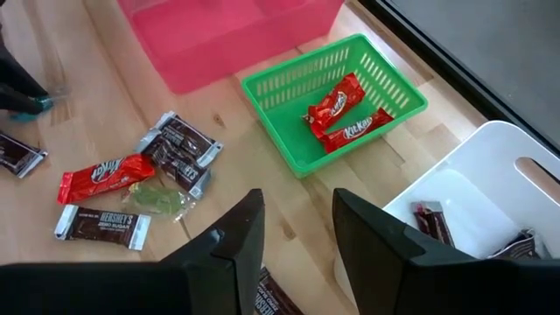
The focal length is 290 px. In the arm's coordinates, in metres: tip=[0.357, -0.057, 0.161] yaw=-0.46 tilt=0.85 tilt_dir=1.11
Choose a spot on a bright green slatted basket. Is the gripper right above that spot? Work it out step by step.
Bright green slatted basket: pixel (297, 135)
Spot straight below the gripper: (291, 263)
Gap right in the image ≈ 0.009 m
Gap up in the image ≈ 0.134 m
Image right, in the arm's axes = (cos(yaw), sin(yaw)) = (cos(-0.46), sin(-0.46)) = (0.896, -0.444)
Image up, in the arm's axes = (-sin(yaw), cos(yaw)) = (0.444, 0.896)
Move = gap right × image right + gap up × image up = 0.009 × (0.896, -0.444) + 0.134 × (0.444, 0.896) = (0.068, 0.116) m
Target = tip + move = (0.357, -0.057) + (0.068, 0.116) = (0.425, 0.059) m
Length of the move = √(0.068² + 0.116²) = 0.134 m
Lined up (within 0.02 m)? 0.134 ≥ 0.02, so no
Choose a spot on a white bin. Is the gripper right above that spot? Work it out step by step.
White bin: pixel (477, 201)
Spot straight below the gripper: (291, 263)
Gap right in the image ≈ 0.190 m
Gap up in the image ≈ 0.060 m
Image right, in the arm's axes = (cos(yaw), sin(yaw)) = (cos(-0.46), sin(-0.46)) = (0.896, -0.444)
Image up, in the arm's axes = (-sin(yaw), cos(yaw)) = (0.444, 0.896)
Move = gap right × image right + gap up × image up = 0.190 × (0.896, -0.444) + 0.060 × (0.444, 0.896) = (0.197, -0.031) m
Target = tip + move = (0.357, -0.057) + (0.197, -0.031) = (0.554, -0.088) m
Length of the move = √(0.197² + (-0.031)²) = 0.199 m
Lined up (within 0.02 m)? 0.199 ≥ 0.02, so no
